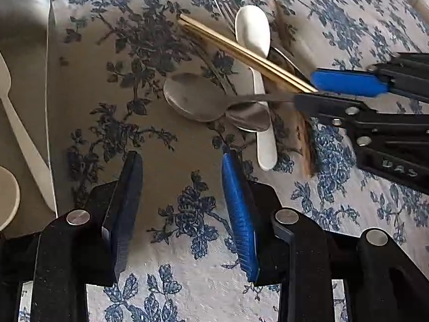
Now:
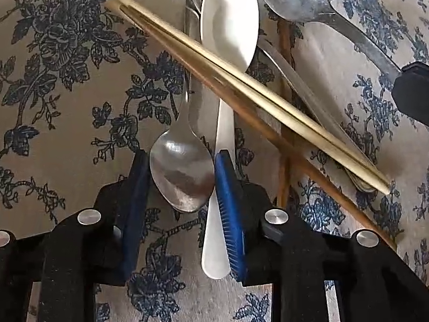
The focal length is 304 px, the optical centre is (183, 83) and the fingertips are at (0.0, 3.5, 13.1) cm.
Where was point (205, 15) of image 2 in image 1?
[237, 31]
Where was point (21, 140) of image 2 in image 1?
[139, 106]
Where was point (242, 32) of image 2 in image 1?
[261, 39]
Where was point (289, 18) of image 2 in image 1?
[285, 27]
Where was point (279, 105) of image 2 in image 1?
[291, 78]
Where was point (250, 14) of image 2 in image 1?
[264, 28]
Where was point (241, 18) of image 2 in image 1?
[259, 30]
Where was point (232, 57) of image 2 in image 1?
[257, 52]
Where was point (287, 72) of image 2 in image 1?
[291, 59]
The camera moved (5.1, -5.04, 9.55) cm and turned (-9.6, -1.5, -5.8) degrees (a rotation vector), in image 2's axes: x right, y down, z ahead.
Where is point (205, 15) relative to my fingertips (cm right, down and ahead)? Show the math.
Same point in image 1: (237, 31)
Lens distortion: small
Without the rotation = (237, 31) rotated by (9.6, 1.5, 5.8) degrees = (256, -17)
Parallax in x = 256 - 205 = 51 px
Pixels from centre = 256 - 183 = 73 px
Depth = (focal length × move right - pixels from centre × move ahead) / parallax = (304 × 5.1 - 73 × 9.55) / 51 = (1550.4 - 697.15) / 51 = 853.25 / 51 = 16.7 cm
Right of the camera = (x - centre x) × depth / focal length = (205 - 183) × 16.7 / 304 = 1.2 cm
Down from the camera = (y - centre y) × depth / focal length = (15 - 83) × 16.7 / 304 = -3.7 cm
From the fingertips = (right, down, depth) - fingertips = (1.2, -3.7, 16.7) - (0.0, 3.5, 13.1) = (1.2, -7.2, 3.6) cm
Is that point where the fingertips would close? no
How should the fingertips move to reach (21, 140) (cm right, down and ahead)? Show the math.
Same point in image 1: (139, 106)
Lens distortion: too large to triangulate
Estimated depth ≈ 12.8 cm
Right of the camera ≈ -7.7 cm
Down from the camera ≈ 2.7 cm
From the fingertips = (right, down, depth) - fingertips = (-7.7, 2.7, 12.8) - (0.0, 3.5, 13.1) = (-7.7, -0.8, -0.3) cm
Is that point where the fingertips would close? no
